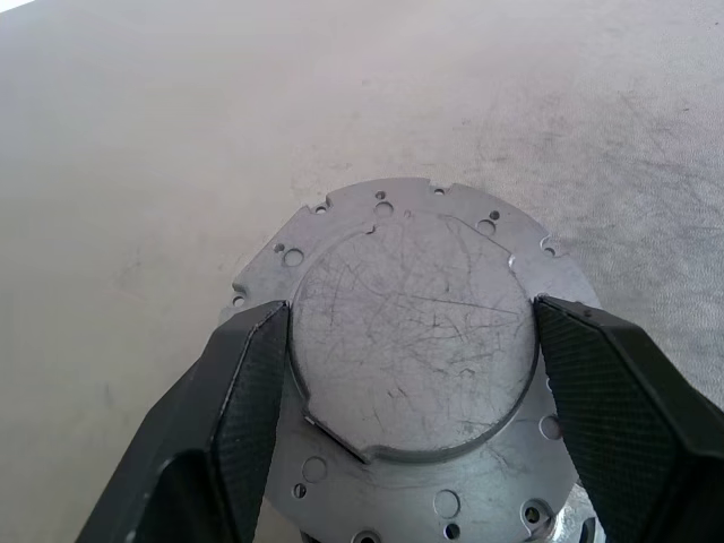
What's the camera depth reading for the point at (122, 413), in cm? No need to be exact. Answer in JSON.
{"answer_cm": 15}
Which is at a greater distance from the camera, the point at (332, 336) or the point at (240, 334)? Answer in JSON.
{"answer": "point at (332, 336)"}
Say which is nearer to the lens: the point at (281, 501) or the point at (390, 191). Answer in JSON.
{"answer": "point at (281, 501)"}
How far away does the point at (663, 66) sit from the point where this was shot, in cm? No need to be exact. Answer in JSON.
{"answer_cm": 24}
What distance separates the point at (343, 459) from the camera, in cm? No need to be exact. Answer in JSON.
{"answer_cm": 9}
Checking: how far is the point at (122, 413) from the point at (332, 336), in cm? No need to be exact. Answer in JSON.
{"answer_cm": 9}
